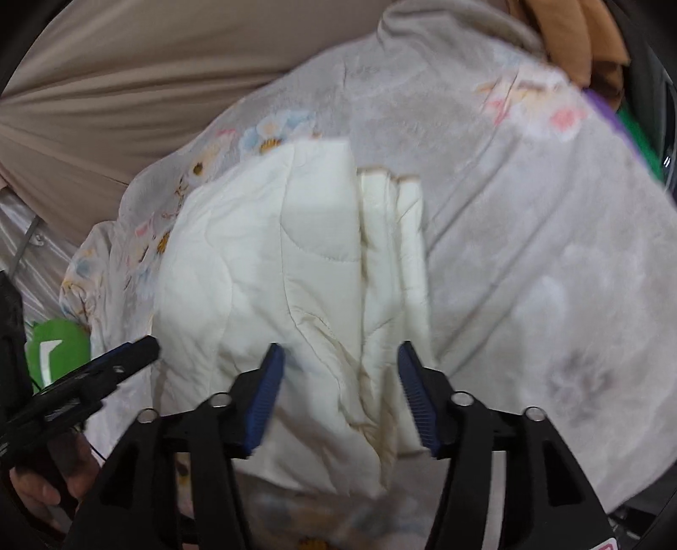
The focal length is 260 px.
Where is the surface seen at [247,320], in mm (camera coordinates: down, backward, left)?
(19, -137, 51)

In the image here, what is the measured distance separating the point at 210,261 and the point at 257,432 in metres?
0.13

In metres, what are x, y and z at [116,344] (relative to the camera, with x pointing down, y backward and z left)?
(0.136, -0.440, 0.525)

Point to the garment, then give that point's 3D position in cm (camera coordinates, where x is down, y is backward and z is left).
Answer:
(295,270), at (-0.9, -14.1, 2.4)

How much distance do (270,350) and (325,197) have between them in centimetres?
9.7

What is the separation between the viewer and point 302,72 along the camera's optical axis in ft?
1.51

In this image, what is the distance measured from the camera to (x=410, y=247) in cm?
17.6

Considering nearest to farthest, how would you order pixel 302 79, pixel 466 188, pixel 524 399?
pixel 524 399 < pixel 466 188 < pixel 302 79

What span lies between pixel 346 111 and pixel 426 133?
0.511 feet

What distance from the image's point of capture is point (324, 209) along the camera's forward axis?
0.503 ft

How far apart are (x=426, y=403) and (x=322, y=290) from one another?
82 millimetres

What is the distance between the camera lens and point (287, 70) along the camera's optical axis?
0.49 m

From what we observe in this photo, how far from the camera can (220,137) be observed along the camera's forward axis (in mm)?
490

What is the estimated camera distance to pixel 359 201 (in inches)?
6.54

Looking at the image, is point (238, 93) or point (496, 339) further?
point (238, 93)

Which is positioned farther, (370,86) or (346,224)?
(370,86)

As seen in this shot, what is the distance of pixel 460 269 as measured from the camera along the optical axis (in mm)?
204

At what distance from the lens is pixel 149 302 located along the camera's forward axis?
16.61 inches

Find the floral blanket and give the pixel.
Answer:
(528, 253)
